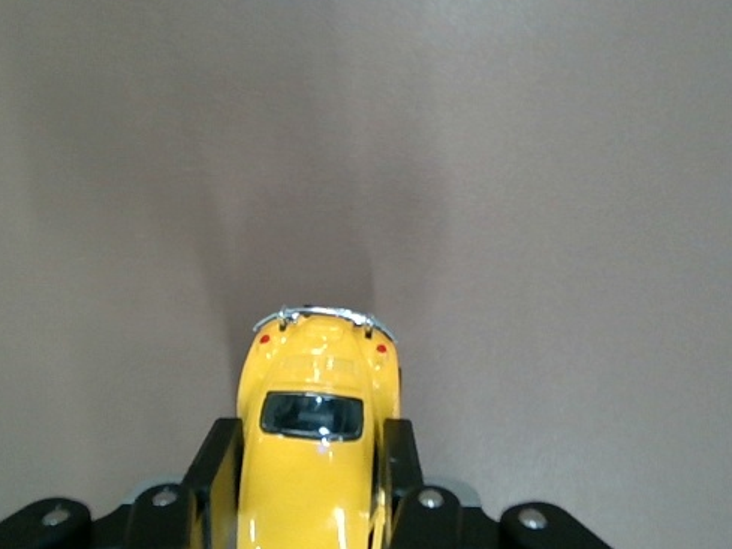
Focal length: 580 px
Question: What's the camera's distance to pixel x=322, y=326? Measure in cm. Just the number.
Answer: 16.4

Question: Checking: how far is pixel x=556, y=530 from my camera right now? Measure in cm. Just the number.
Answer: 10.8

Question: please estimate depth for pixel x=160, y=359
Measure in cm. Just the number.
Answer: 21.3

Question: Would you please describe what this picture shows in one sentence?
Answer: A shiny yellow toy car is held between two black gripper fingers above a plain greyish surface.

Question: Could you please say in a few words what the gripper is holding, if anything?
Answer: A yellow toy car

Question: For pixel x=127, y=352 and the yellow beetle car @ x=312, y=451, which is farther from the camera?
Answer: pixel x=127, y=352

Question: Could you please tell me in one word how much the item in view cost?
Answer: Unknown

